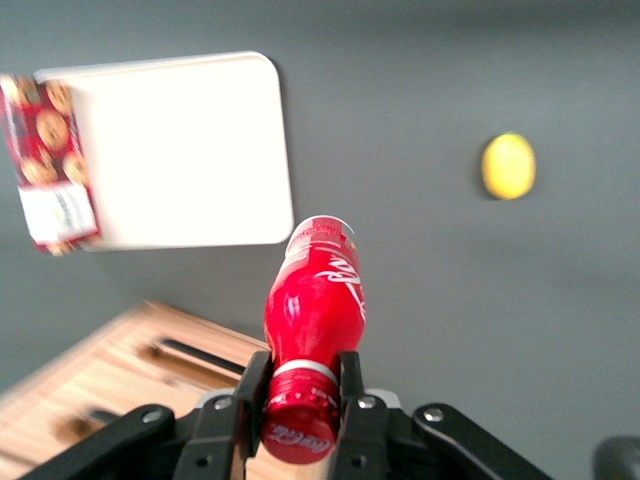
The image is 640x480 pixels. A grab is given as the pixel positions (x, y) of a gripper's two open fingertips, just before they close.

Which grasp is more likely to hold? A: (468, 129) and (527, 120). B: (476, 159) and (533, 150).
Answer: B

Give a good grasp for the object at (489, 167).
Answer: [[477, 172], [533, 161]]

